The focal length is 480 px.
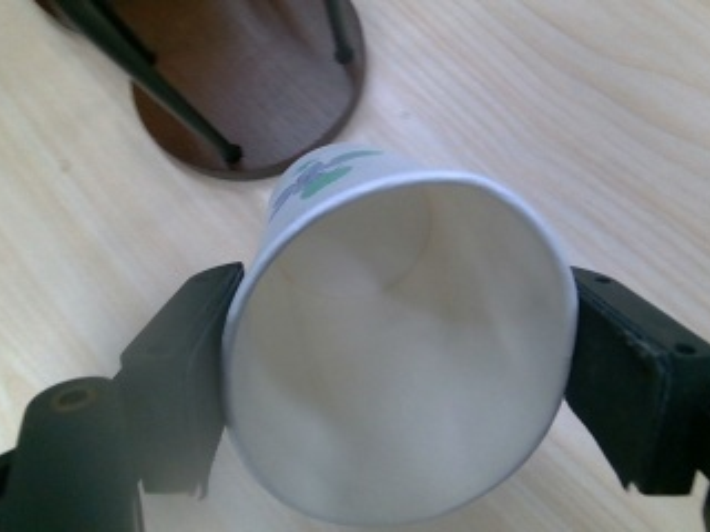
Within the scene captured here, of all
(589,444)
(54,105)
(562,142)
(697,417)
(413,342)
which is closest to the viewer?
(697,417)

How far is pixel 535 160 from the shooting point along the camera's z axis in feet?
0.655

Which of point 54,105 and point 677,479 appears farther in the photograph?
point 54,105

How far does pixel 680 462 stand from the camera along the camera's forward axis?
6.9 cm

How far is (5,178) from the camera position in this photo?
230 mm

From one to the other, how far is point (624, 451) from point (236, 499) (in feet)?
0.530

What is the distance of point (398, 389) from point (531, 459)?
93 millimetres

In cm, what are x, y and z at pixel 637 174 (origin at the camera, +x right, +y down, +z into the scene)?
(11.4, -3.7, 19.3)

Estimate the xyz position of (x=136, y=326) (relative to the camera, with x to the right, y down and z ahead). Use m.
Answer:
(-0.095, 0.027, 0.210)

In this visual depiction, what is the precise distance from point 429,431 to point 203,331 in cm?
5.4

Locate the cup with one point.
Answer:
(400, 355)

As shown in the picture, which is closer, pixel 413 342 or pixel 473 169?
pixel 413 342

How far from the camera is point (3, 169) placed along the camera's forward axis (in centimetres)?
23.1

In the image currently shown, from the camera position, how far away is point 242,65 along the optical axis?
211 mm

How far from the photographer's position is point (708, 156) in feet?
0.626

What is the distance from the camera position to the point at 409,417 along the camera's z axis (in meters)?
0.108

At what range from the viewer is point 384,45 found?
0.216 m

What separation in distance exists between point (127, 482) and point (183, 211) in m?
0.179
